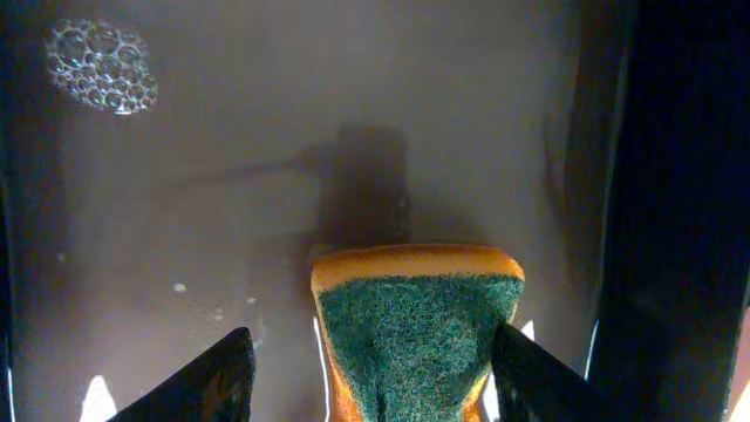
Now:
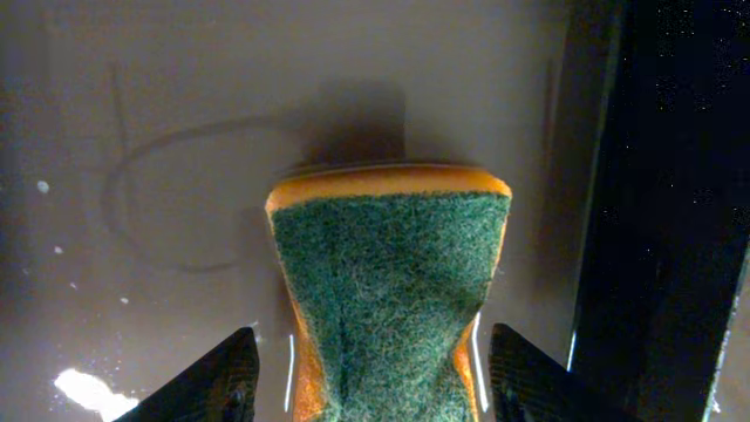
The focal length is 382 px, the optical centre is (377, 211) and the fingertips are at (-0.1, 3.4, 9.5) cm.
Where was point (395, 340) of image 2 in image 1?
[423, 407]
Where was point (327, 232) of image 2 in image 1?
[366, 309]
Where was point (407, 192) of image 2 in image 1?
[435, 275]
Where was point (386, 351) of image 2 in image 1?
[414, 416]
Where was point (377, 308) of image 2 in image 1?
[408, 376]
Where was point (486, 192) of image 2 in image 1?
[504, 276]
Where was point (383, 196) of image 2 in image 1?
[414, 278]
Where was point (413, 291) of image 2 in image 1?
[440, 363]
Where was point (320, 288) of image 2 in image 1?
[361, 358]
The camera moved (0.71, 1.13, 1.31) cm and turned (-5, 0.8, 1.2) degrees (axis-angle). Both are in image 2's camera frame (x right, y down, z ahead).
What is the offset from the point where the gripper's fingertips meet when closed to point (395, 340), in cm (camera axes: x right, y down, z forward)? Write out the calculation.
Match in image 1: (423, 407)
Lens distortion: small
With the camera's turn undone = (423, 407) rotated by (5, -0.8, -1.2) degrees = (419, 365)
Shift in y = 365 - 340 = 25 px
Pixels from centre = 365 - 211 = 154 px
Depth = (focal length · move down - pixels from centre · move ahead) / shift = (382 · 1.13 - 154 · 1.31) / 25 = (431.66 - 201.74) / 25 = 229.92 / 25 = 9.2 cm
Right of the camera = (x - centre x) · depth / focal length = (395 - 377) · 9.2 / 382 = 0.4 cm
Down from the camera = (y - centre y) · depth / focal length = (340 - 211) · 9.2 / 382 = 3.1 cm
Offset = (right, down, depth) - fingertips = (0.4, 3.1, 9.2) - (-0.1, 3.4, 9.5) = (0.5, -0.3, -0.3) cm
Between the fingers? yes
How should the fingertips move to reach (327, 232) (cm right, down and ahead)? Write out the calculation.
Match in image 1: (366, 309)
Lens distortion: small
With the camera's turn undone = (366, 309) rotated by (5, -0.8, -1.2) degrees = (363, 274)
Shift in y = 274 - 232 = 42 px
Pixels from centre = 274 - 211 = 63 px
Depth = (focal length · move down - pixels from centre · move ahead) / shift = (382 · 1.13 - 63 · 1.31) / 42 = (431.66 - 82.53) / 42 = 349.13 / 42 = 8.3 cm
Right of the camera = (x - centre x) · depth / focal length = (327 - 377) · 8.3 / 382 = -1.1 cm
Down from the camera = (y - centre y) · depth / focal length = (232 - 211) · 8.3 / 382 = 0.5 cm
Offset = (right, down, depth) - fingertips = (-1.1, 0.5, 8.3) - (-0.1, 3.4, 9.5) = (-1.0, -2.9, -1.2) cm
Between the fingers? no
